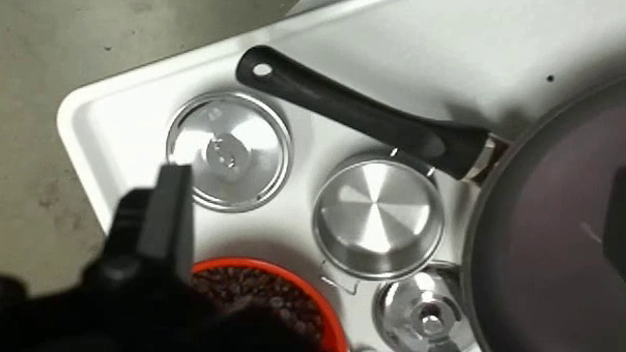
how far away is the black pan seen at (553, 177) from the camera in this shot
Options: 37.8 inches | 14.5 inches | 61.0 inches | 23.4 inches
23.4 inches
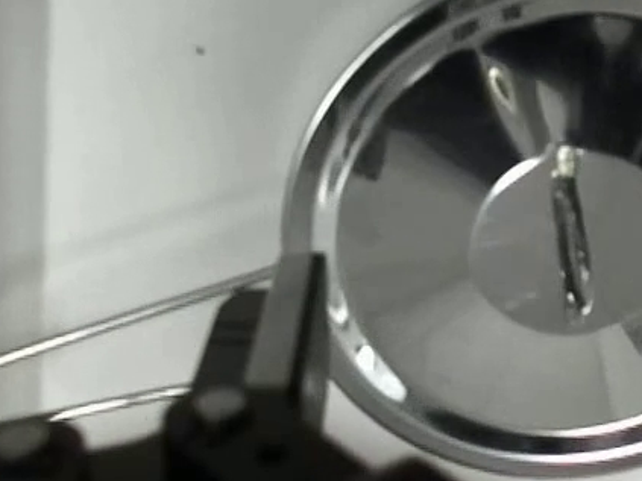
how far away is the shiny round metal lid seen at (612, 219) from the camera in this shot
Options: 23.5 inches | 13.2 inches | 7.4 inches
7.4 inches
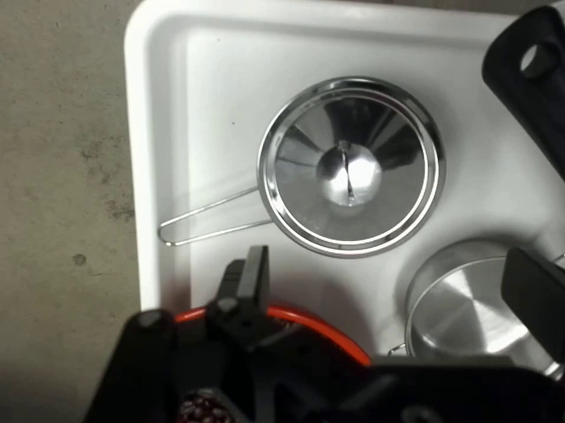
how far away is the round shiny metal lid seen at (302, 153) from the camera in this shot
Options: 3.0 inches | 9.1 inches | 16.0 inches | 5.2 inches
9.1 inches
